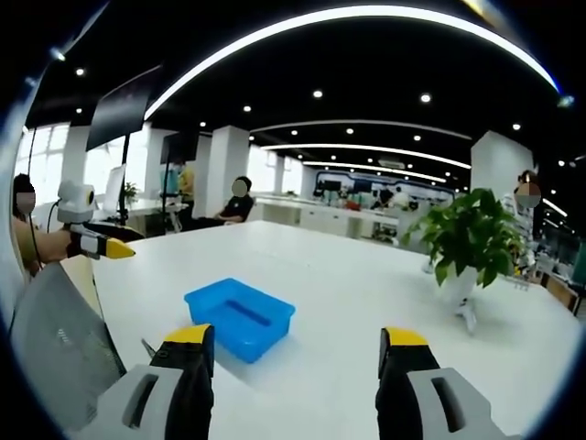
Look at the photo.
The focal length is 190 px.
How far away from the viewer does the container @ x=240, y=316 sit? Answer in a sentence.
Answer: The scene depth at the container @ x=240, y=316 is 33.8 centimeters.
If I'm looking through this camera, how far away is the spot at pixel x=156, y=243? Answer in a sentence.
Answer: Along the camera's viewing axis, the spot at pixel x=156, y=243 is 66.6 centimeters out.
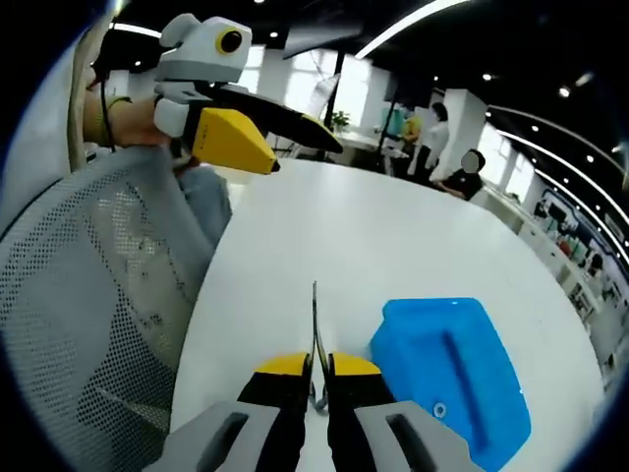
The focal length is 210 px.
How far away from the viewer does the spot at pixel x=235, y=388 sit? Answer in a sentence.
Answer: The scene depth at the spot at pixel x=235, y=388 is 12.1 centimeters.
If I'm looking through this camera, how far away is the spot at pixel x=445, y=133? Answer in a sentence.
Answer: Along the camera's viewing axis, the spot at pixel x=445, y=133 is 169.5 centimeters out.
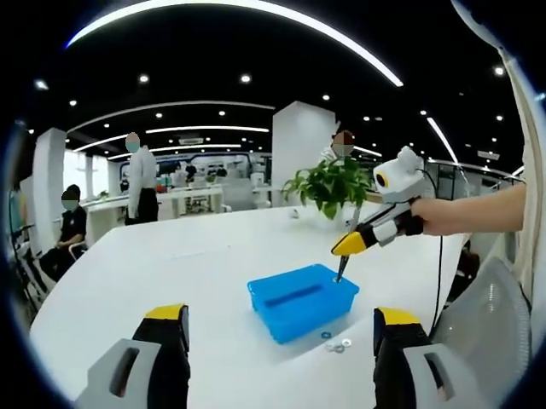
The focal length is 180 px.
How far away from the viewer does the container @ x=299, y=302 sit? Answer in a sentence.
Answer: The scene depth at the container @ x=299, y=302 is 32.5 centimeters.
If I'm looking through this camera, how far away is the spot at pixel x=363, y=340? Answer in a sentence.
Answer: Along the camera's viewing axis, the spot at pixel x=363, y=340 is 22.0 centimeters out.
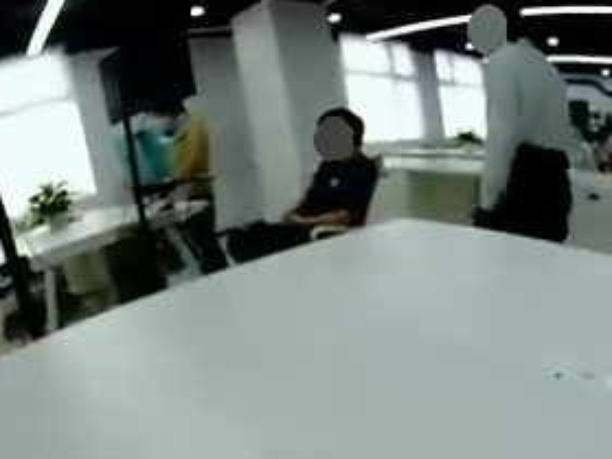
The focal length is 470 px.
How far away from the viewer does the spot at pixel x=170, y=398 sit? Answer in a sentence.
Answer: The scene depth at the spot at pixel x=170, y=398 is 44.7 centimeters.
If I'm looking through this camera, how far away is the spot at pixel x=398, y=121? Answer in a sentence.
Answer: Along the camera's viewing axis, the spot at pixel x=398, y=121 is 584.1 centimeters out.
